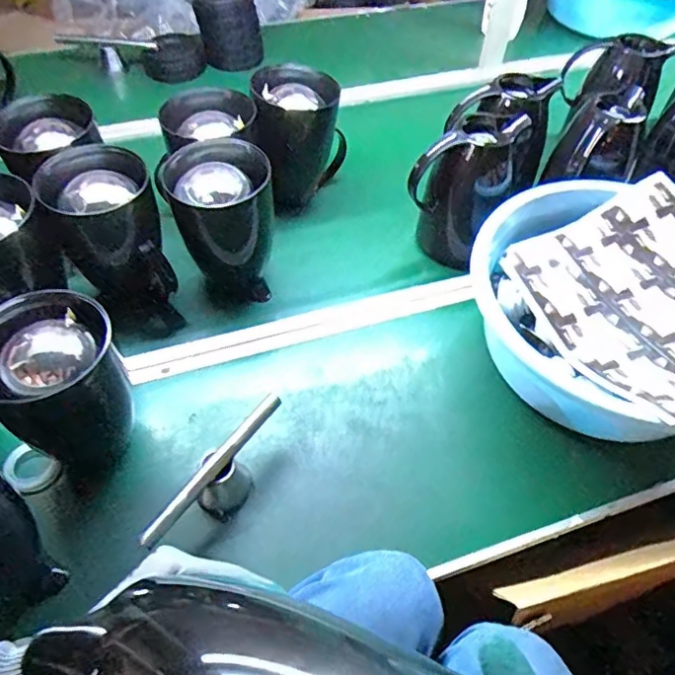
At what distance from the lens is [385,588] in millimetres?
461

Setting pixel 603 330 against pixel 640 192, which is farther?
pixel 640 192

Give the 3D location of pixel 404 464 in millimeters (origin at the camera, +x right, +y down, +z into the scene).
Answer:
(77, 147, 649)

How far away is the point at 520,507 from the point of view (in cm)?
62.9

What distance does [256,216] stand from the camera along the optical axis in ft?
2.314

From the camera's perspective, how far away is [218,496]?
608 mm

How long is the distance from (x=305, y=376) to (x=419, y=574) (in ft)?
1.015

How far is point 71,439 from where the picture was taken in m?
0.628

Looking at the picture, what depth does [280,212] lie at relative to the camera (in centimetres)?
92.4

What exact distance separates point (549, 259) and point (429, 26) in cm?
94.1

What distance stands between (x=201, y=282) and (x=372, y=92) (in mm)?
641

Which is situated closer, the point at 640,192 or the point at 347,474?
the point at 347,474

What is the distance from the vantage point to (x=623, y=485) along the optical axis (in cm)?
66.2

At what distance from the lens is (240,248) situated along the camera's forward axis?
0.744 metres

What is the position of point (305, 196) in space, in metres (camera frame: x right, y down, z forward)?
(-0.053, -0.233, 0.929)

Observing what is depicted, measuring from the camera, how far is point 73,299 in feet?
1.776

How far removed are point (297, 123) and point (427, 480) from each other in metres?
0.542

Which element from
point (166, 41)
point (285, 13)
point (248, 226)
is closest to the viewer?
point (248, 226)

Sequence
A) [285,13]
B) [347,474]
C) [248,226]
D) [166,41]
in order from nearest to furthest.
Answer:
[347,474], [248,226], [166,41], [285,13]

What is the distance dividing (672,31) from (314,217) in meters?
1.097

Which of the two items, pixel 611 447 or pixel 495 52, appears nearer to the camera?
pixel 611 447

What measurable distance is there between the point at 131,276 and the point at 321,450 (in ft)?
1.200

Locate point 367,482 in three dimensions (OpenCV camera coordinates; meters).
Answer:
(0.034, 0.162, 0.629)
